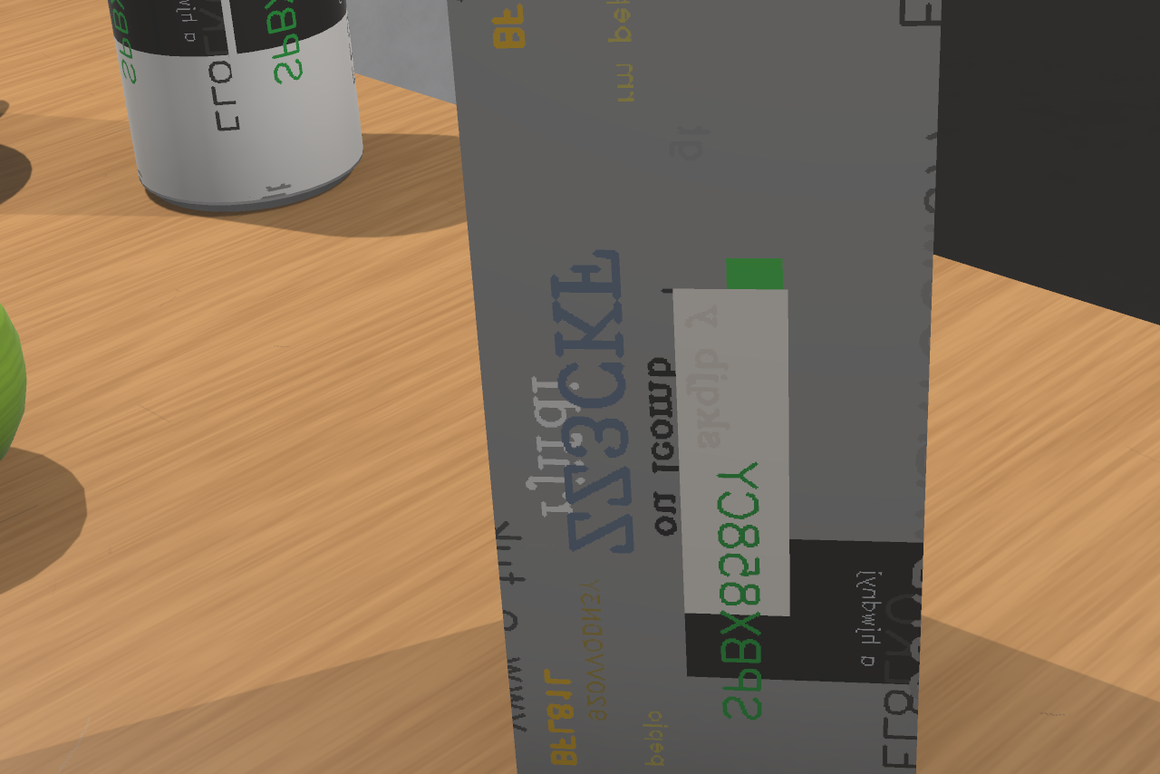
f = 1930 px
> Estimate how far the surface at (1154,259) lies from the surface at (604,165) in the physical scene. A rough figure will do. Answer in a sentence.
The surface at (604,165) and the surface at (1154,259) are 2.15 meters apart.
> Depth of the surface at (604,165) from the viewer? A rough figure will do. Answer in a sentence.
Seen from the camera, the surface at (604,165) lies at a depth of 0.29 meters.
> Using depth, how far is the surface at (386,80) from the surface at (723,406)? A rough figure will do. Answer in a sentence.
As the crow flies, the surface at (386,80) to the surface at (723,406) is 2.52 meters.
